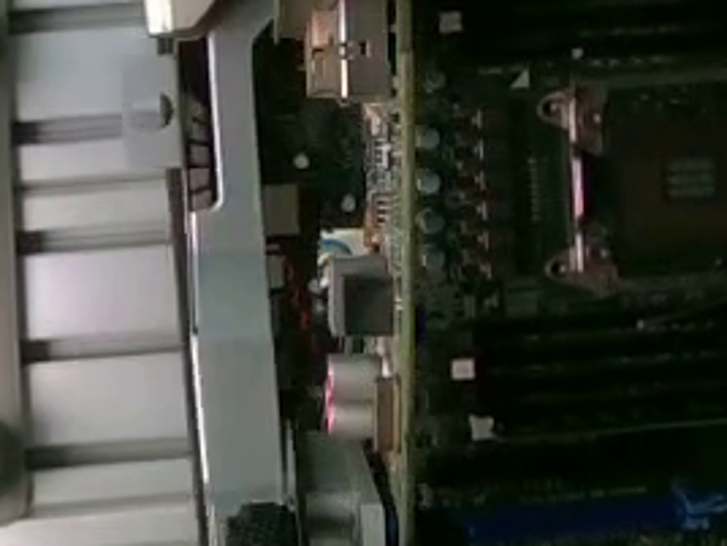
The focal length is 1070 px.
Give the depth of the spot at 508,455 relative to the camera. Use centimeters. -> 38.2
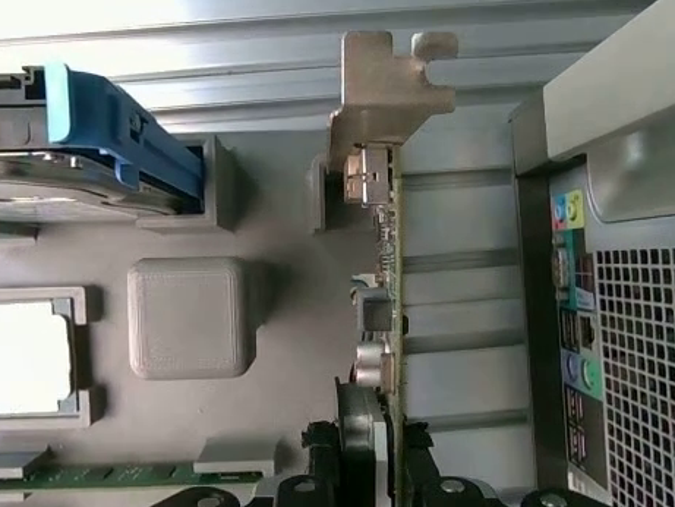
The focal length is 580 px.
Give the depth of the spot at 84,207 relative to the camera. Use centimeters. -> 19.6
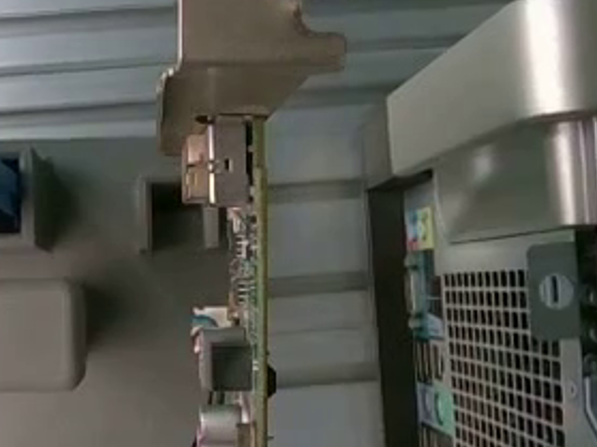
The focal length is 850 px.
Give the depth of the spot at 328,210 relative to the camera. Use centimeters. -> 37.3
